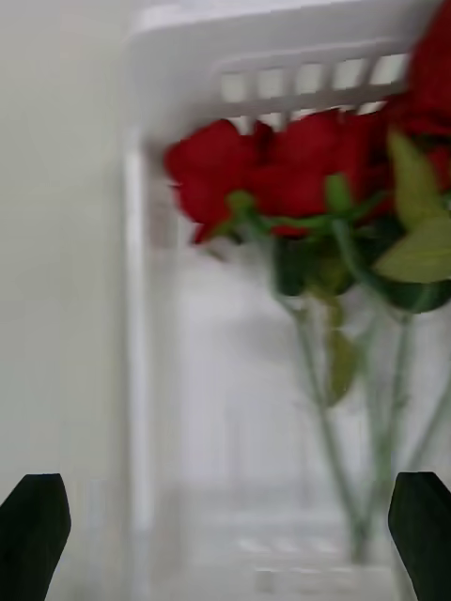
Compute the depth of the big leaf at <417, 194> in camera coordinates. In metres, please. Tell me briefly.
Around 0.201 m.
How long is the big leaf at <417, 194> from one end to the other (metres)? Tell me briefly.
Roughly 0.052 m.
